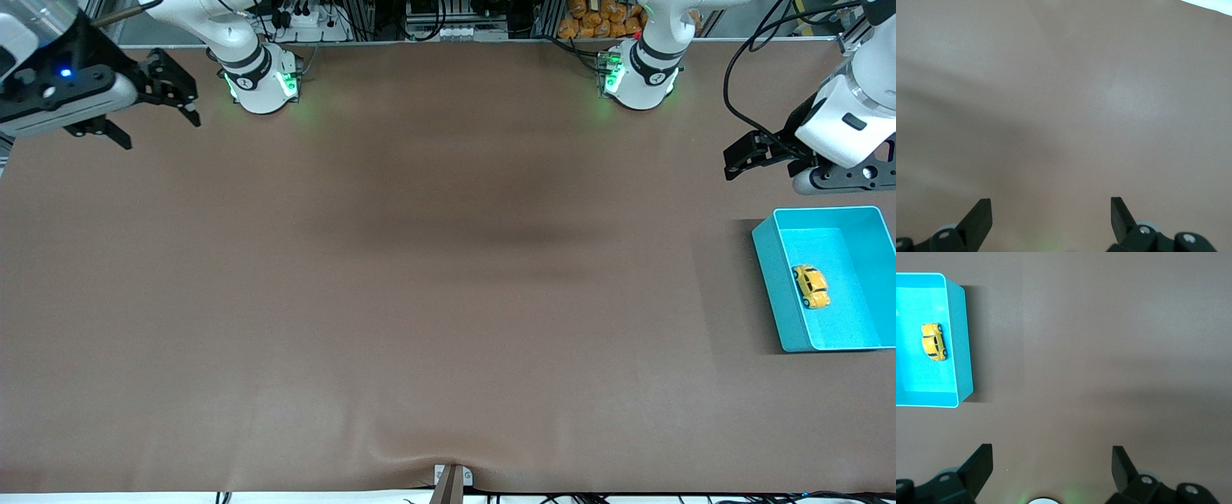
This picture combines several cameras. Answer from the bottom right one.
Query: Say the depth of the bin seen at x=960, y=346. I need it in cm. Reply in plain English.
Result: The camera is separated from the bin seen at x=960, y=346 by 53.1 cm.
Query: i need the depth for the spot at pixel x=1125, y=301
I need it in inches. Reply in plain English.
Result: The z-distance from the camera to the spot at pixel x=1125, y=301 is 21.3 in.
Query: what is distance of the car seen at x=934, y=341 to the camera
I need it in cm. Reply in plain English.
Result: The distance between the lens and the car seen at x=934, y=341 is 55.3 cm.
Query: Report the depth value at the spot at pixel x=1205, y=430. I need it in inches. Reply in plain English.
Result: The spot at pixel x=1205, y=430 lies at roughly 24.0 in from the camera.
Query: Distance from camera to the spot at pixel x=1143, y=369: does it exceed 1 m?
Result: No
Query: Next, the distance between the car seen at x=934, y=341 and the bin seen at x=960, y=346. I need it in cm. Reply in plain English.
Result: Straight-line distance, the car seen at x=934, y=341 to the bin seen at x=960, y=346: 8.8 cm.
